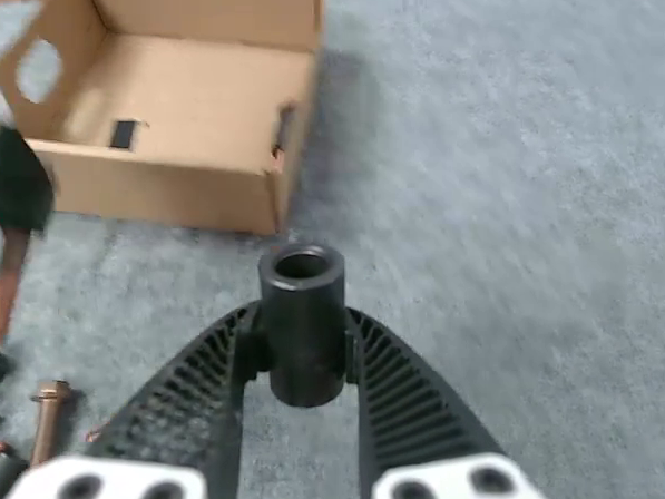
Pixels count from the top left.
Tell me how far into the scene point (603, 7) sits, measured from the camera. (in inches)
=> 16.4 inches
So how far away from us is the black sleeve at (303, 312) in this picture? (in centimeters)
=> 11.5 centimeters
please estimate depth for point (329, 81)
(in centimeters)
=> 39.5 centimeters
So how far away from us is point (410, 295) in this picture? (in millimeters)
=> 309 millimeters
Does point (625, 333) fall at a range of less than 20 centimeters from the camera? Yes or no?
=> no
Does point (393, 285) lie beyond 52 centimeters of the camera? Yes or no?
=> no
